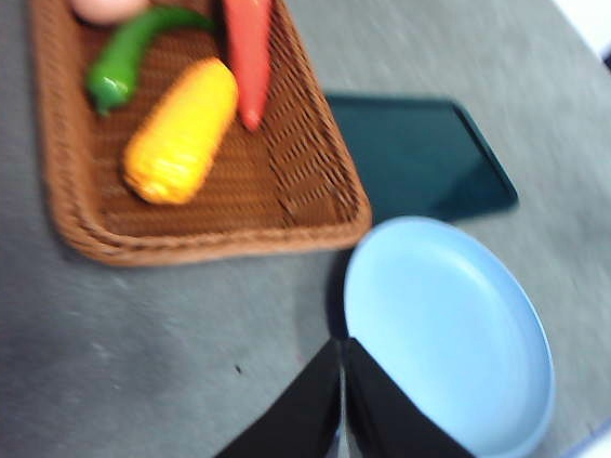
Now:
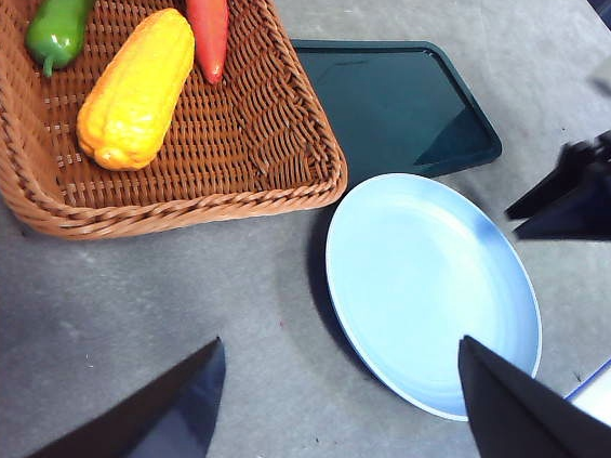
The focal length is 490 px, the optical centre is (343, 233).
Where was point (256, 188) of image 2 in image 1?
[283, 226]
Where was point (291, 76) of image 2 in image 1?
[322, 125]
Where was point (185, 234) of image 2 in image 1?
[214, 266]
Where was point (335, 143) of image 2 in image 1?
[360, 187]
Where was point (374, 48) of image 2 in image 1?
[399, 101]
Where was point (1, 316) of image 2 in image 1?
[39, 334]
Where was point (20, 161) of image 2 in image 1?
[75, 191]
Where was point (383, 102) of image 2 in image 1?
[405, 152]
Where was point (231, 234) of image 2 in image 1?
[257, 269]
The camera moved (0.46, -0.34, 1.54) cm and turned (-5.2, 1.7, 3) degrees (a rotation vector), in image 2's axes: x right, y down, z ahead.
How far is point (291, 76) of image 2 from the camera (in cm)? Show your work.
Same point in image 1: (322, 125)
Lens distortion: small
Corrected for the turn = (322, 125) rotated by (5.2, -1.7, -3) degrees = (300, 79)
Parallax in x = 300 - 291 = 9 px, too small to triangulate
Estimated depth: about 36.1 cm
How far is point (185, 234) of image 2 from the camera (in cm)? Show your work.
Same point in image 1: (214, 266)
Lens distortion: small
Corrected for the turn = (214, 266) rotated by (5.2, -1.7, -3) degrees = (199, 229)
Parallax in x = 199 - 185 = 14 px
Pixels from centre = 199 - 343 = -144 px
Depth = (focal length * move right - pixels from centre * move ahead) / parallax = (490 * 0.46 - (-144) * 1.54) / 14 = (225.4 - (-221.76)) / 14 = 447.16 / 14 = 31.9 cm
